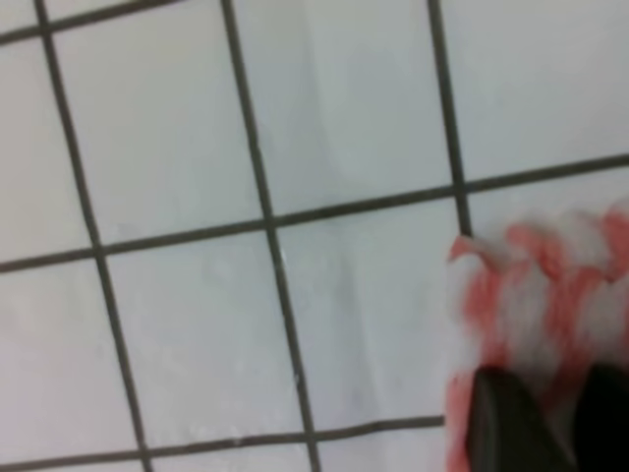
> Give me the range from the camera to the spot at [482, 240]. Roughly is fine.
about 127 mm
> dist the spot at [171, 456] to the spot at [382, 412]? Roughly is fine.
about 49 mm
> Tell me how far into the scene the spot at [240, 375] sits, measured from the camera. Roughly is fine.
about 128 mm
